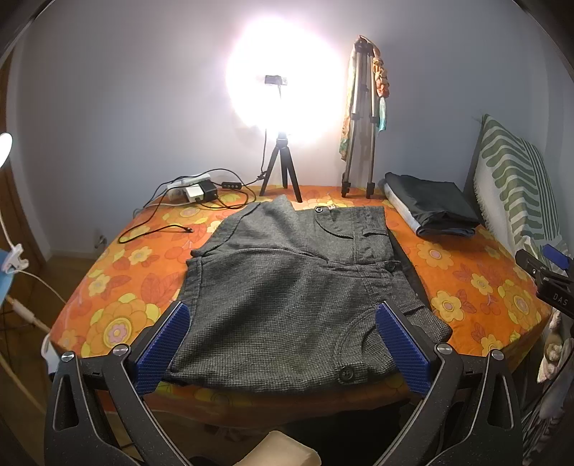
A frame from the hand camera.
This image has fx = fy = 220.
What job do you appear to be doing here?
I seem to be folding or straightening a dark grey garment laid out on the table.
Which sits in front relative to the camera, the spot at pixel (408, 248) or the spot at pixel (441, 279)? Return JSON.
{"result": "spot at pixel (441, 279)"}
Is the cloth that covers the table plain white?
No, it isn't.
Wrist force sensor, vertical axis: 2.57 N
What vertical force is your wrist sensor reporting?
My wrist sensor is reporting a vertical force of 2.57 N.
Depth difference? the spot at pixel (281, 183) vs. the spot at pixel (250, 123). Measure in cm. Return JSON.
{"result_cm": 11.6}
Let me check the distance from the spot at pixel (408, 248) to the spot at pixel (318, 130). Measure in cm. Return JSON.
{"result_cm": 43.2}
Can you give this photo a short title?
Dark Garment on a Floral Tabletop
which of the point near (280, 308) and the spot at pixel (268, 73) does the camera see from farther away
Return JSON.
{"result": "spot at pixel (268, 73)"}
